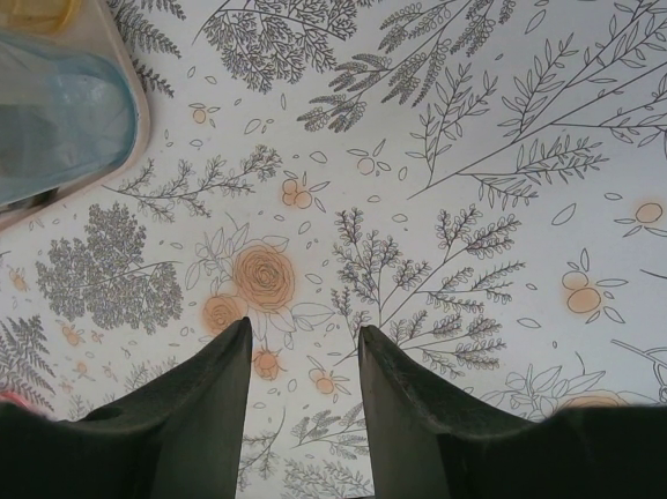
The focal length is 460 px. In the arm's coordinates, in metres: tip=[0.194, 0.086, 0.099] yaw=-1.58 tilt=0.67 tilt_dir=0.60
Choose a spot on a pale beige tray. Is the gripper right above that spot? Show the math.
Pale beige tray: pixel (93, 31)
Spot straight below the gripper: (380, 260)
Gap right in the image ≈ -0.158 m
Gap up in the image ≈ 0.111 m
Image right, in the arm's axes = (cos(yaw), sin(yaw)) = (cos(-1.58), sin(-1.58)) = (-0.009, -1.000)
Image up, in the arm's axes = (-sin(yaw), cos(yaw)) = (1.000, -0.009)
Move = gap right × image right + gap up × image up = -0.158 × (-0.009, -1.000) + 0.111 × (1.000, -0.009) = (0.112, 0.157) m
New position = tip + move = (0.194, 0.086) + (0.112, 0.157) = (0.306, 0.243) m
Distance to move = √(0.112² + 0.157²) = 0.193 m
Lined up (within 0.02 m)? 0.193 ≥ 0.02, so no
